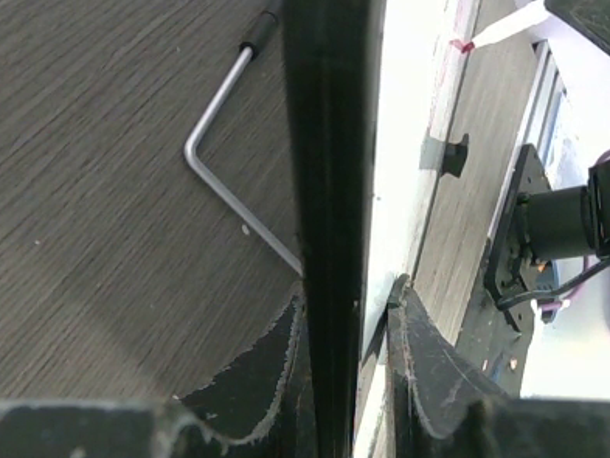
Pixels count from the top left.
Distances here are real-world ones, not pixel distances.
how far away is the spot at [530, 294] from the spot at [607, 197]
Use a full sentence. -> The vector from the spot at [607, 197] to the spot at [530, 294] has a length of 9.9 cm.
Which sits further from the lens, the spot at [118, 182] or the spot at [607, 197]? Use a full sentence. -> Between the spot at [118, 182] and the spot at [607, 197], the one that lies farther from the camera is the spot at [607, 197].
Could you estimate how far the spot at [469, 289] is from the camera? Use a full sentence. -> The range from the camera to the spot at [469, 289] is 45.3 cm.
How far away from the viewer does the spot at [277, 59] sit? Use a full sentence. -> The spot at [277, 59] has a depth from the camera of 31.7 cm.
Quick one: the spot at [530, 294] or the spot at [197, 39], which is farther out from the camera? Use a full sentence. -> Between the spot at [197, 39] and the spot at [530, 294], the greater distance from the camera belongs to the spot at [530, 294].
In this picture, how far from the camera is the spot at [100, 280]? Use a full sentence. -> The spot at [100, 280] appears at a camera distance of 22.3 cm.
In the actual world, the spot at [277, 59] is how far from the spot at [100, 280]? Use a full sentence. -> Between the spot at [277, 59] and the spot at [100, 280], the distance is 15.3 cm.
